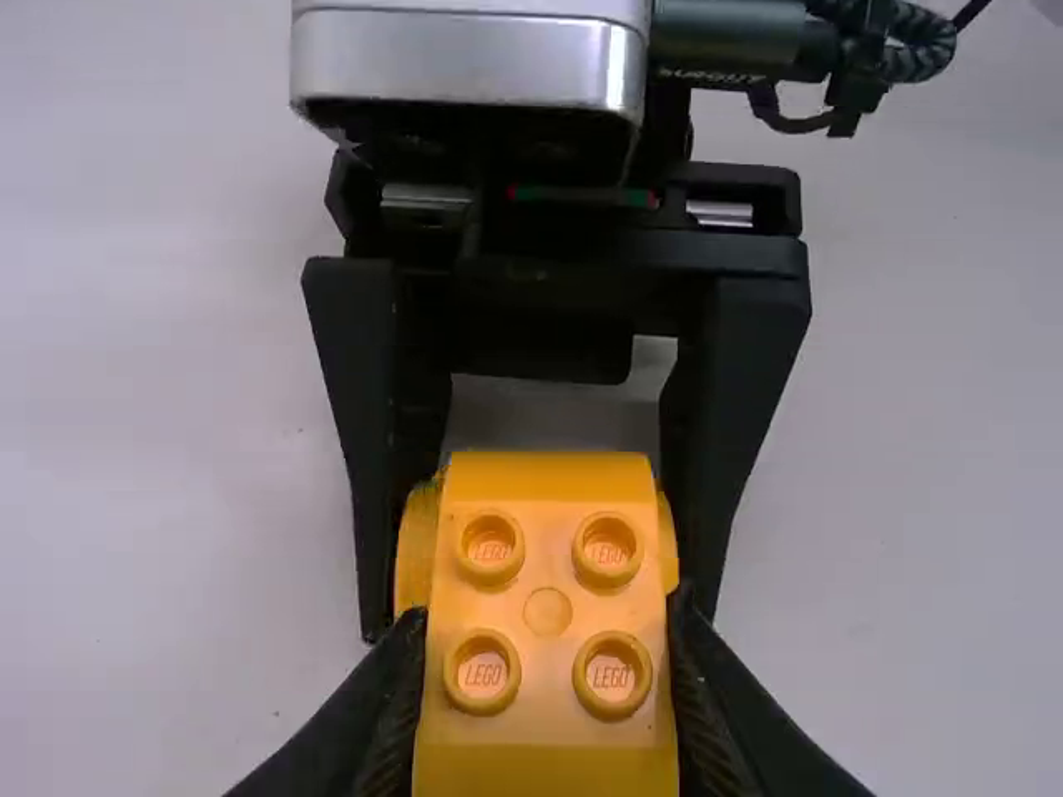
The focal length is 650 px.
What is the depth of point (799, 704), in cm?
14.1
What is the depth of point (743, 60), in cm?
9.5
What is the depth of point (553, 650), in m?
0.09
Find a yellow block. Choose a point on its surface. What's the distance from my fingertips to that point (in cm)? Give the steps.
Where the fingertips would meet: pixel (548, 640), depth ≈ 9.5 cm
Yellow block: pixel (555, 568), depth ≈ 9.1 cm
Forward = object depth − fingertip depth = 9.1 − 9.5 = -0.4 cm
Right of the fingertips ≈ 0.1 cm
Down from the fingertips ≈ -1.1 cm
Distance = √(forward² + right² + down²) = √((-0.4)² + 0.1² + (-1.1)²) = 1.2 cm
